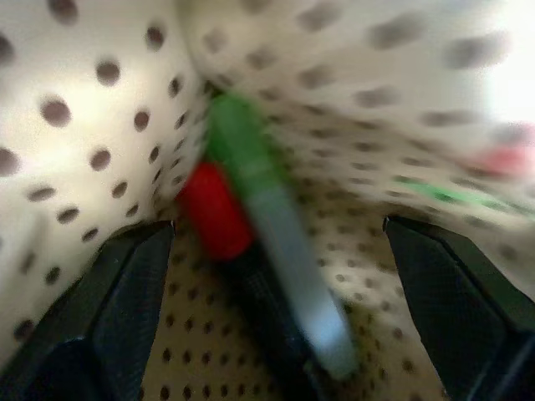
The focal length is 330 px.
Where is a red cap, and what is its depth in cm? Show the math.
Location: (212, 208)
Opposite edges: (192, 175), (238, 254)
Apparent size = √((238 - 192)² + (254 - 175)²) = 91 px
Physical size ≈ 3.3 cm
Distance from the camera = focal length × physical size / apparent size = 330 × 3.3 / 91 = 12.0 cm
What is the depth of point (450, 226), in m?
0.09
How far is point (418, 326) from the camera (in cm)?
8.3
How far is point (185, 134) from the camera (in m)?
0.09
